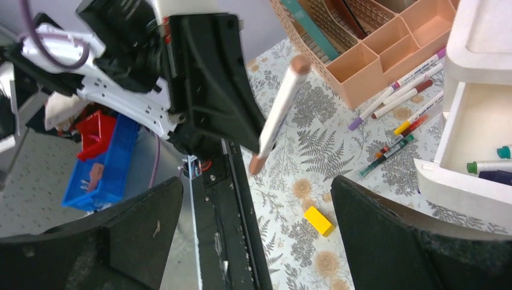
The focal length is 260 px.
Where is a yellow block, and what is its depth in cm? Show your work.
Location: (313, 215)
Edges: (307, 210), (330, 233)
Span in pixels = sqrt((330 - 307)^2 + (233 - 210)^2) = 33 px
Actual span ≈ 5.5 cm
Depth = focal length * actual span / span in pixels = 260 * 5.5 / 33 = 43.3 cm
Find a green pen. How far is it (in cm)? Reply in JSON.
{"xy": [365, 170], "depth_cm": 47.4}
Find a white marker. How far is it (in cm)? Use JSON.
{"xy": [299, 69], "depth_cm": 14.8}
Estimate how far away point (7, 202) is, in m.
1.817
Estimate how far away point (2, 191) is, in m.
1.823
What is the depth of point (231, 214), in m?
0.586
